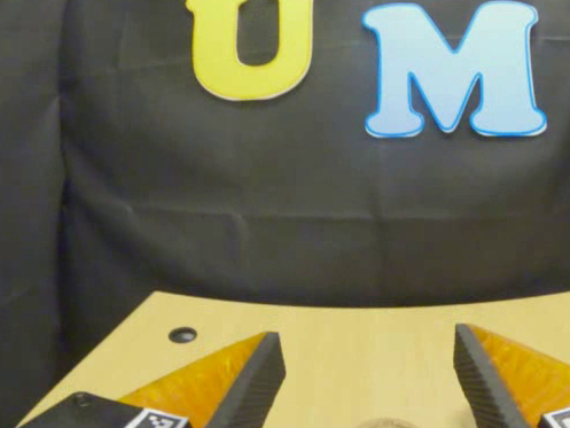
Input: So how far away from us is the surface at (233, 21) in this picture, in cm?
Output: Depth: 60.7 centimetres.
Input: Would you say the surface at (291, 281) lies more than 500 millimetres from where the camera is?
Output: yes
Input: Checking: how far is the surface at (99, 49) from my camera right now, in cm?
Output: Somewhere near 69.2 centimetres.
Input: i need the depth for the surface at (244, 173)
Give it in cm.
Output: I'd say 68.7 centimetres.
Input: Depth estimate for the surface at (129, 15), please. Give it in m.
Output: The camera is 0.659 metres from the surface at (129, 15).
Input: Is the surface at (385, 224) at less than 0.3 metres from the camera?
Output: no
